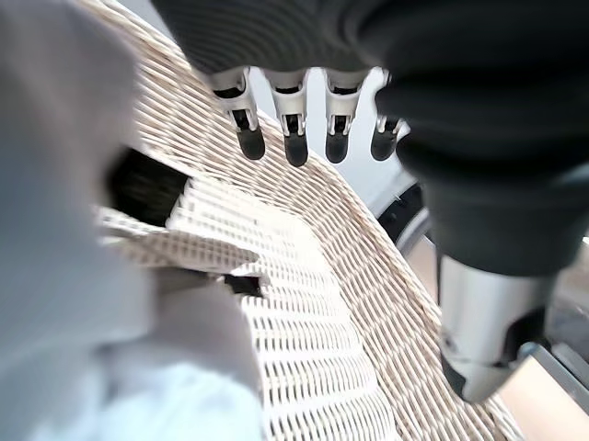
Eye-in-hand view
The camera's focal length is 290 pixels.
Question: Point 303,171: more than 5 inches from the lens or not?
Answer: yes

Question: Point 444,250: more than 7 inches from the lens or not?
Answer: no

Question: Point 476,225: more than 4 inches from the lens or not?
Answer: no

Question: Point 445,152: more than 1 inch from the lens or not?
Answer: yes

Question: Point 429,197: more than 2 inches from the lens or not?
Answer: yes

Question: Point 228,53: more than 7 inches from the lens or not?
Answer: no

